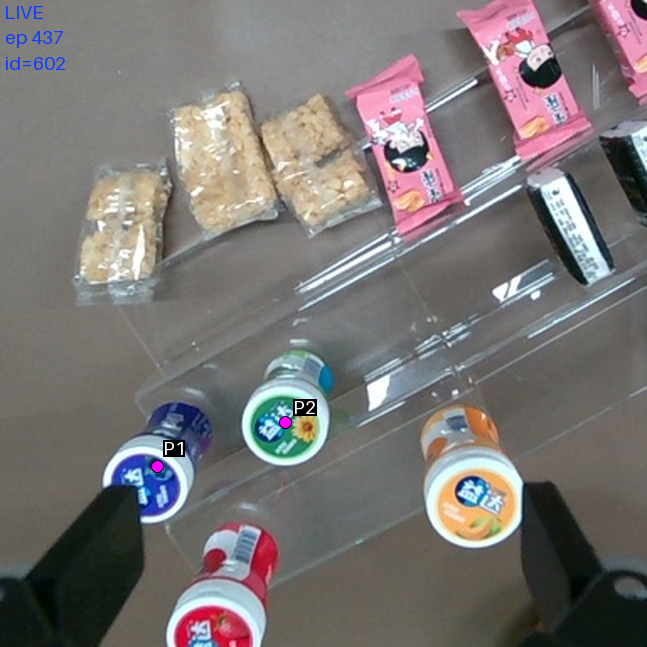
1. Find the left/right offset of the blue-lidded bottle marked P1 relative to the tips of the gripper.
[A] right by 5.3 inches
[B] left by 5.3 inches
B
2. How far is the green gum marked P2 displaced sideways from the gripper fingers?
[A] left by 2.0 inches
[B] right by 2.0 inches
A
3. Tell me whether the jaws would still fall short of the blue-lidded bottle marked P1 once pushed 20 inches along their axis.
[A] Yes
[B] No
B
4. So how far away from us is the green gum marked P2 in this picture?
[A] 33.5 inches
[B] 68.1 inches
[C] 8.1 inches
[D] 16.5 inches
D
